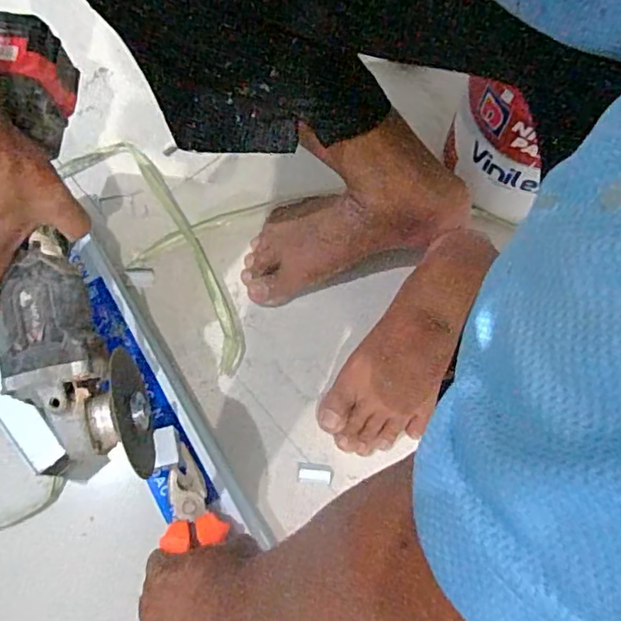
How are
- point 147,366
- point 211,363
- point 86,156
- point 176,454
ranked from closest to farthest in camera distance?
point 176,454 < point 147,366 < point 211,363 < point 86,156

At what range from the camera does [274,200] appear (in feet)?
2.098

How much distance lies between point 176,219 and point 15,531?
0.365 metres

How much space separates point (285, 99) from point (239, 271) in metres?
0.207

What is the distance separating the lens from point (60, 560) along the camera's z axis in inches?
20.36

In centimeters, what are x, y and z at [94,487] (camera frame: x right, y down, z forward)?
(-21.8, 17.9, 54.1)

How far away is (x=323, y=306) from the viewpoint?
1.996ft

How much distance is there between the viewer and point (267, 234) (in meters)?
0.610

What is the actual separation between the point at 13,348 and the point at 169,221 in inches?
11.93

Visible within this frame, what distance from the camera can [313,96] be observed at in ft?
1.540

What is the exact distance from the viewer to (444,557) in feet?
0.429

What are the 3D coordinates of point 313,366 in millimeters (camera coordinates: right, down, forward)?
(3, 60, 586)

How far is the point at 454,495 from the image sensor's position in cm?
13.1

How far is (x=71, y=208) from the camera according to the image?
1.369 ft

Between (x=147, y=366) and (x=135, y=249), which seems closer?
(x=147, y=366)

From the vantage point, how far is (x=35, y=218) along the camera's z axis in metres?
0.398

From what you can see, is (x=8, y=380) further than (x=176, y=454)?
No

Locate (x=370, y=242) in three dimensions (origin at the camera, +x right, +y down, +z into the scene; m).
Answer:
(0.061, -0.068, 0.563)

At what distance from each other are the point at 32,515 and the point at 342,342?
0.359m

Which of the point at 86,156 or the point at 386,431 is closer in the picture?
the point at 386,431

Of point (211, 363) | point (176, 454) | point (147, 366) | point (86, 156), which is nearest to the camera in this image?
point (176, 454)

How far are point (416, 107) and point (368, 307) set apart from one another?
28.6 cm

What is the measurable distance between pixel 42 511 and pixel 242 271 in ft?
1.053
